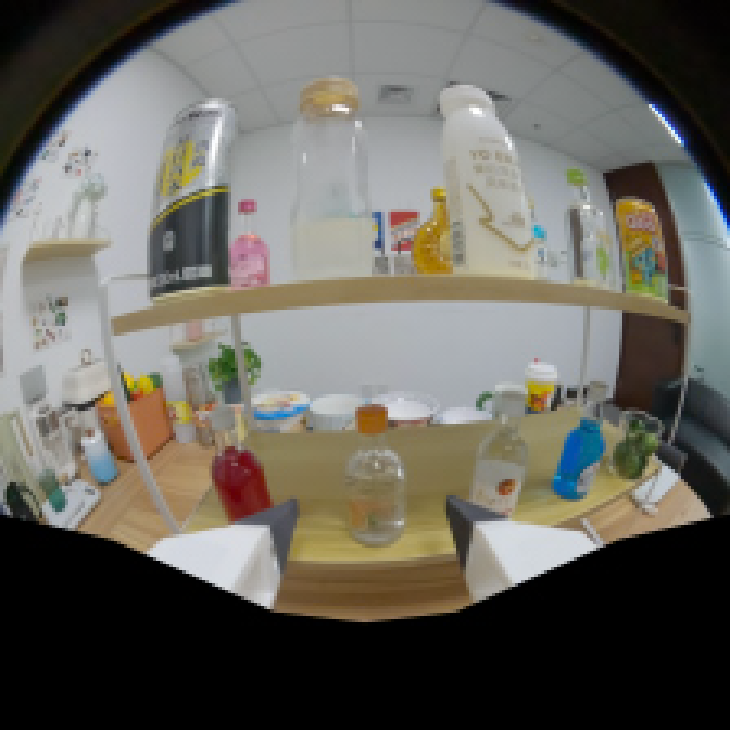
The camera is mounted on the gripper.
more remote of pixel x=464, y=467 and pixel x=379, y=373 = Pixel x=379, y=373
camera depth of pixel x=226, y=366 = 126.7 cm
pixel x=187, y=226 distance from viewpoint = 11.6 cm
